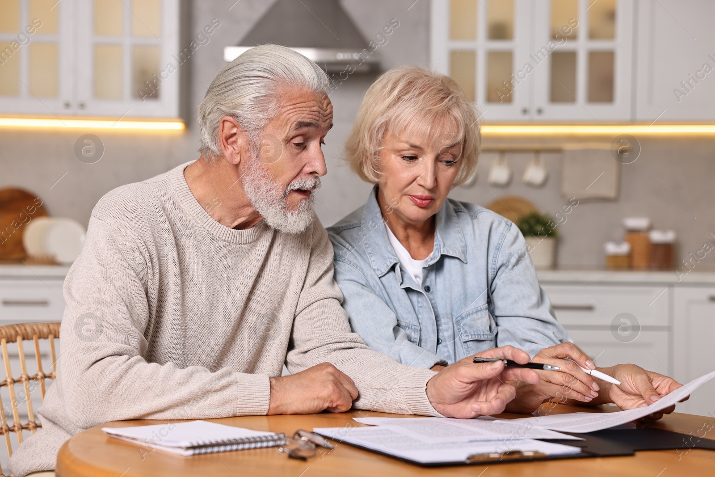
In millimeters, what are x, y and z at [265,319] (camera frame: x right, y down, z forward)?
(-198, 175, 1466)

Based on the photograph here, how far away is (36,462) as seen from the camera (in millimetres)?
1251

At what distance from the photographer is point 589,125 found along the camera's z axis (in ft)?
11.3

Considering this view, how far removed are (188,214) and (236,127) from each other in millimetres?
204

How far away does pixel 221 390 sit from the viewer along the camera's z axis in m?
1.10

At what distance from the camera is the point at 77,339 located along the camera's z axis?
3.63 feet

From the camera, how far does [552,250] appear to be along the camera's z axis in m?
3.44

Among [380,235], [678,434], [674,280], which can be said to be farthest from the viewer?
[674,280]

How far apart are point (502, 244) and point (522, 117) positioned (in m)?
1.91

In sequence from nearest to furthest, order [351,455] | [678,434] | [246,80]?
[351,455]
[678,434]
[246,80]

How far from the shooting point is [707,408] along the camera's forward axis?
310 centimetres

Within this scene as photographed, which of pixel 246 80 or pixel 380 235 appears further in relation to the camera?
pixel 380 235

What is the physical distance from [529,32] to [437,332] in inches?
89.3

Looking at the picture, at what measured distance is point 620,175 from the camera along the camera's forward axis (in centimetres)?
371

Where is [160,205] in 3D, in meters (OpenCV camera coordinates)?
(-0.39, -0.06, 1.35)

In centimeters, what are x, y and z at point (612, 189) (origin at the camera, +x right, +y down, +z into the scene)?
(139, -26, 370)

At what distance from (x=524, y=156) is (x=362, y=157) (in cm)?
220

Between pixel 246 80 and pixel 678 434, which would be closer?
pixel 678 434

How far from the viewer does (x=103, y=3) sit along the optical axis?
11.1 ft

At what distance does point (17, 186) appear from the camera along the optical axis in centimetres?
368

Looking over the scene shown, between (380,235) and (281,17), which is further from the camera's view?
(281,17)

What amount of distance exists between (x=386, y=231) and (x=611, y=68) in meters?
2.21

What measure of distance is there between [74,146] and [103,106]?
1.49 ft
